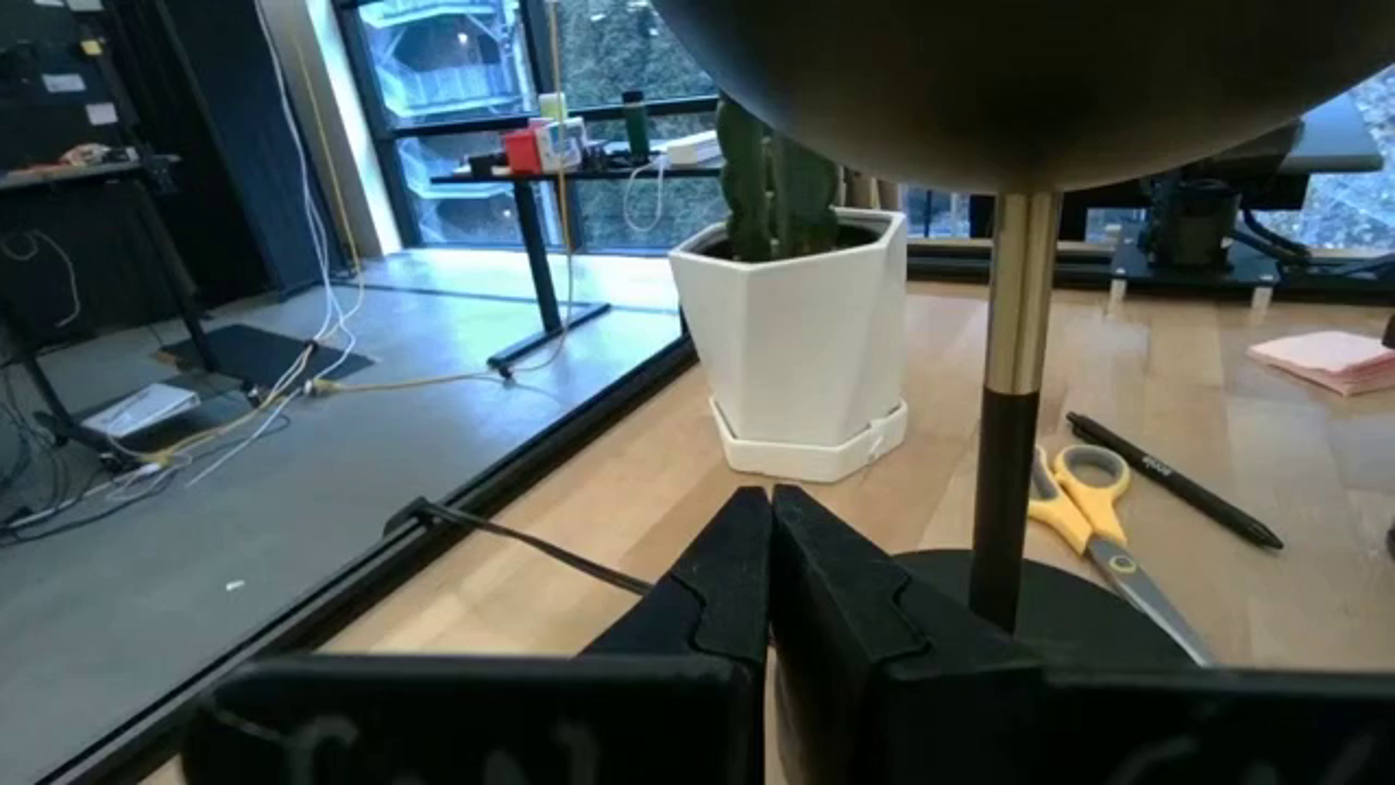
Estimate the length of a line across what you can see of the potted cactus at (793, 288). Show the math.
True size ~ 13.0 cm
Endpoints: (678, 288), (903, 288)
Apparent size = 903 - 678 = 225 px
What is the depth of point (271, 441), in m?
2.628
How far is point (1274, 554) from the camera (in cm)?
33.5
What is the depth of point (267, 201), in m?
4.066
